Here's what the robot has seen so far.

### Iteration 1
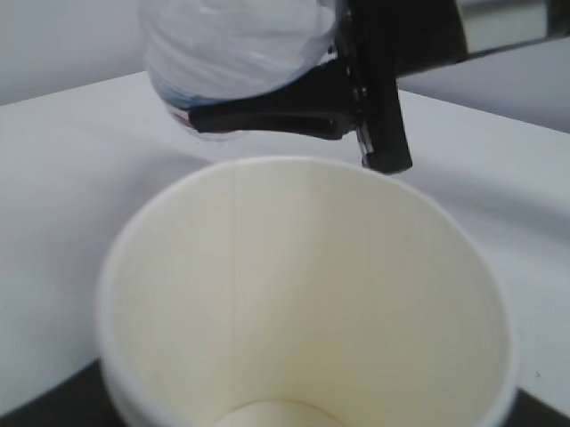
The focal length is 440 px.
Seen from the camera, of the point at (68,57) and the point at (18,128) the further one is the point at (68,57).
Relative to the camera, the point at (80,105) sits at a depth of 40.0 centimetres.

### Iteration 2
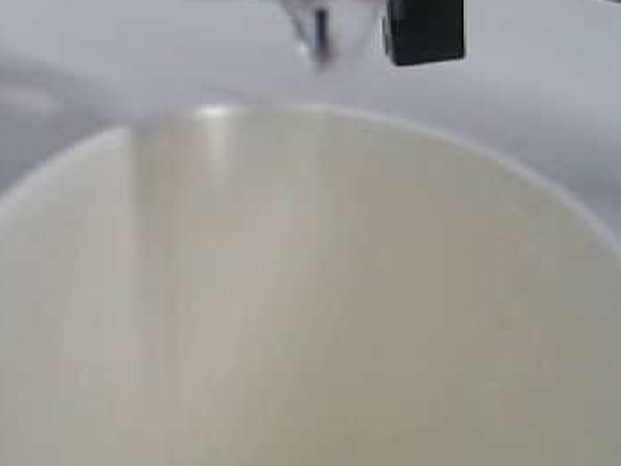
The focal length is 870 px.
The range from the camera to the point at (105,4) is 43.7 centimetres.
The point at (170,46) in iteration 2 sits 40.1 centimetres from the camera.
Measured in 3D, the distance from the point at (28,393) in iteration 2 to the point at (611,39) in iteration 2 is 48.9 centimetres.
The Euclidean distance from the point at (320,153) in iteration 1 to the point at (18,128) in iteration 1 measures 24.0 centimetres.
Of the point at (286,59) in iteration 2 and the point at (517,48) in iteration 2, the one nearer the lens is the point at (286,59) in iteration 2.
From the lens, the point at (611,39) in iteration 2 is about 51.5 centimetres away.
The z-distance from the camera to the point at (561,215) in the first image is 33.3 centimetres.
